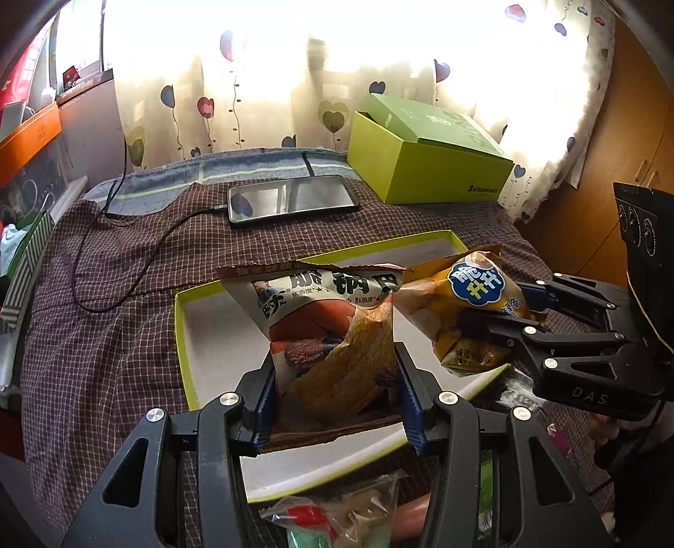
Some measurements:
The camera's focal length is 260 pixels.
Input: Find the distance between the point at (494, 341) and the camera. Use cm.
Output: Around 12.4 cm.
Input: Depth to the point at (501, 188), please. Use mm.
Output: About 397 mm.
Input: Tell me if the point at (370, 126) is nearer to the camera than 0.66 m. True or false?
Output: True.
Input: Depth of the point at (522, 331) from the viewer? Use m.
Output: Estimated at 0.109 m.
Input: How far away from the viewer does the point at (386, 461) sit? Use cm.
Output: 15.1 cm or so.
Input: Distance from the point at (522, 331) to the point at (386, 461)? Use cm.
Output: About 12.7 cm.
